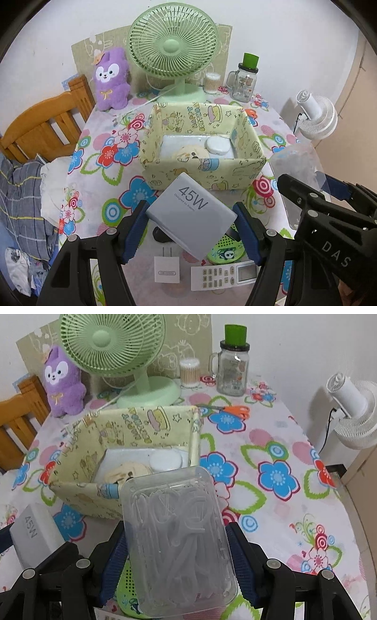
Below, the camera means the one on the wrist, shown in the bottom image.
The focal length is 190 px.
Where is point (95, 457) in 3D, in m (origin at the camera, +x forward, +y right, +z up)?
(0.326, -0.169, 0.019)

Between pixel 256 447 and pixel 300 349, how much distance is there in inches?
18.40

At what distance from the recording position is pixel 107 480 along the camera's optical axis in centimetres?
31.0

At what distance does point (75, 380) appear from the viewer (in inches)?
17.05

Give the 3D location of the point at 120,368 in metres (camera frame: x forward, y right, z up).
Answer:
(0.333, -0.131, 0.198)

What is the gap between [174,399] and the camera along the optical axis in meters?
0.47

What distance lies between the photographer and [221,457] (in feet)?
1.15

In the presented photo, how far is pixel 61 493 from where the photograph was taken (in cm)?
21.9

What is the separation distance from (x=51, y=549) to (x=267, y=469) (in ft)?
1.10

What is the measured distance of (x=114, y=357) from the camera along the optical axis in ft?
0.99

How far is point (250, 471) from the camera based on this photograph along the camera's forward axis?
32.9 cm

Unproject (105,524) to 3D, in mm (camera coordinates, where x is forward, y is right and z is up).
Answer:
(279, -132, -90)

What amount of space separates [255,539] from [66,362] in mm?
592

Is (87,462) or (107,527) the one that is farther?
(87,462)

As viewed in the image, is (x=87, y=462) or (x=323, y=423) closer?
(x=87, y=462)

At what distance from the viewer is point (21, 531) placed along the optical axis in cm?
11.1

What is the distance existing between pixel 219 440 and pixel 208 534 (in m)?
0.29

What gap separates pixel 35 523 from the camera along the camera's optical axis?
0.371ft

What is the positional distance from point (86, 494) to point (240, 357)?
0.42 metres

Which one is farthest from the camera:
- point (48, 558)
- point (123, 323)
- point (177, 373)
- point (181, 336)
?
point (177, 373)

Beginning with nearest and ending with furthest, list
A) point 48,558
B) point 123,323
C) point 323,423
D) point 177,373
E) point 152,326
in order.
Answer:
1. point 48,558
2. point 123,323
3. point 152,326
4. point 177,373
5. point 323,423

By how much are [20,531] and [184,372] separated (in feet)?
1.64

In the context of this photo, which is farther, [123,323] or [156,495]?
[123,323]
